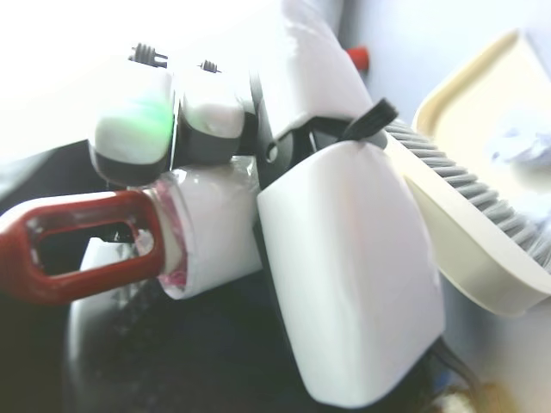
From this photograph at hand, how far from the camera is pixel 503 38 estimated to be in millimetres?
198

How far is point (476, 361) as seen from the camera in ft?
1.010

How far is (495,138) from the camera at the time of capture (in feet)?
0.737

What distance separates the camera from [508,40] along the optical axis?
19.6cm

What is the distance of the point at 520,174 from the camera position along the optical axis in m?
0.208

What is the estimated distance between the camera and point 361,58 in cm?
37.5

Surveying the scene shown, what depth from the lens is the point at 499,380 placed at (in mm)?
278
